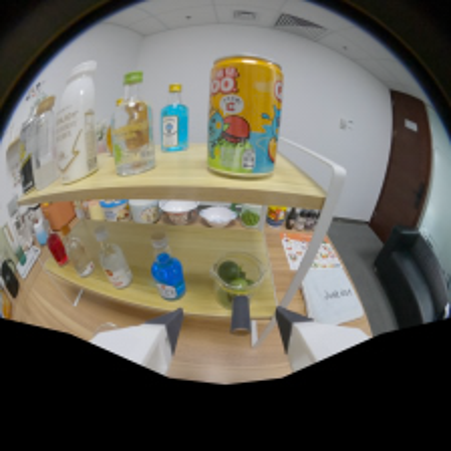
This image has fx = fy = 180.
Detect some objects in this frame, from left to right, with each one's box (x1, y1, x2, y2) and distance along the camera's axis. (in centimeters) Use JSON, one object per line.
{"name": "wooden two-tier shelf", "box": [18, 143, 326, 320], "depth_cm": 12.5}
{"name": "clear glass bottle", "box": [95, 226, 133, 288], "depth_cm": 19.4}
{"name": "clear glass bottle", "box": [111, 72, 155, 175], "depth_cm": 10.8}
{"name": "blue liquid bottle", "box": [151, 234, 185, 300], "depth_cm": 19.1}
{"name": "blue liquid bottle", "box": [161, 85, 189, 151], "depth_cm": 17.8}
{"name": "white bowl", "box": [199, 207, 238, 228], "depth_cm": 64.8}
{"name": "yellow drink can", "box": [207, 54, 284, 177], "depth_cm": 8.4}
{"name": "green lime", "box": [217, 260, 242, 284], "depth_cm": 19.6}
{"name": "green lime", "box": [230, 278, 248, 292], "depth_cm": 18.4}
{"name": "white paper bag", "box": [302, 268, 364, 324], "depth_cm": 38.1}

